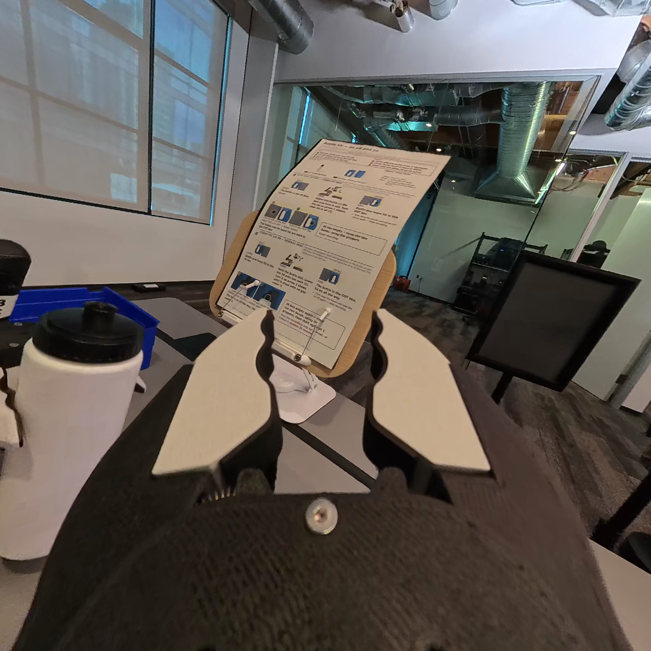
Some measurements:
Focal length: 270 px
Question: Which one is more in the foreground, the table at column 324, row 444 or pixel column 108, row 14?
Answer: The table at column 324, row 444

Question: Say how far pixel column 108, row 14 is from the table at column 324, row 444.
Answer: About 3499 mm

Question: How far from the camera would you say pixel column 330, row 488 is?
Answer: About 391 mm

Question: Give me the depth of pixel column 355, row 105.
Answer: About 3809 mm

